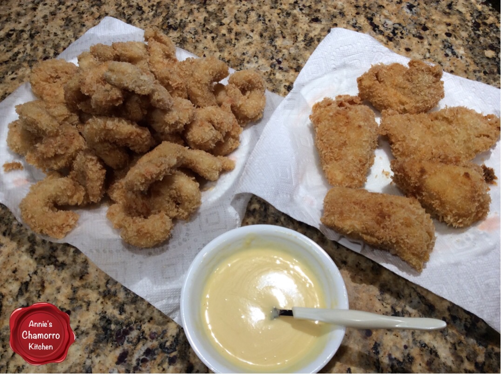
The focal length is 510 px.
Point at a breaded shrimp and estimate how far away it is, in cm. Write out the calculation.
Location: (172, 162)
Endpoints: (129, 170), (232, 161)
Size in pixels = √((232 − 129)² + (170 − 161)²) = 103 px
Actual size ≈ 8.5 cm
Distance = focal length × actual size / size in pixels = 510 × 8.5 / 103 = 42.1 cm
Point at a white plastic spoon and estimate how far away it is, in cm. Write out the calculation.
Location: (358, 318)
Endpoints: (271, 312), (446, 324)
Size in pixels = √((446 − 271)² + (324 − 312)²) = 175 px
Actual size ≈ 11.8 cm
Distance = focal length × actual size / size in pixels = 510 × 11.8 / 175 = 34.4 cm
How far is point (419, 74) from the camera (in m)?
0.484
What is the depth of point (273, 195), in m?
0.429
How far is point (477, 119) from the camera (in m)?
0.462
